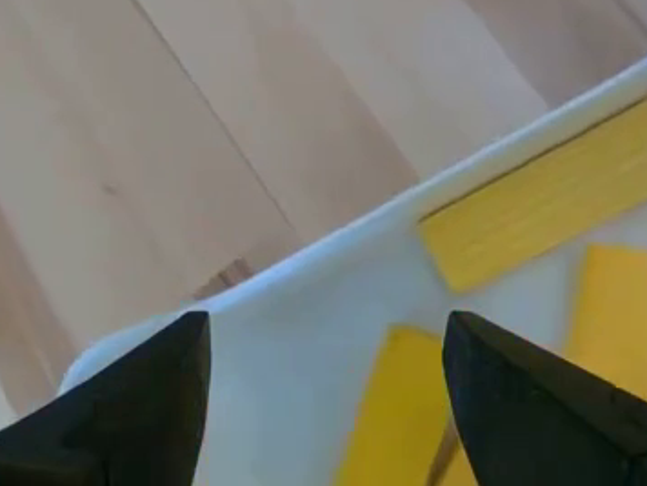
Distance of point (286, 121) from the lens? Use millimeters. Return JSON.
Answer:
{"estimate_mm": 200}
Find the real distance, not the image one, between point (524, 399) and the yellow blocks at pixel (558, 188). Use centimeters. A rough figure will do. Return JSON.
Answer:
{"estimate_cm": 11}
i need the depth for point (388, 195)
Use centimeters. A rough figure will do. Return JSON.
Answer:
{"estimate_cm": 19}
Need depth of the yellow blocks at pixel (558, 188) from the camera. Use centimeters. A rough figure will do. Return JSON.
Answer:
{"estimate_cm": 18}
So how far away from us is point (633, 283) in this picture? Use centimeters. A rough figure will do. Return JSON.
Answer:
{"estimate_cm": 16}
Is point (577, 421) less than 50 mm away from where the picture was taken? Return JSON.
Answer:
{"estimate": false}
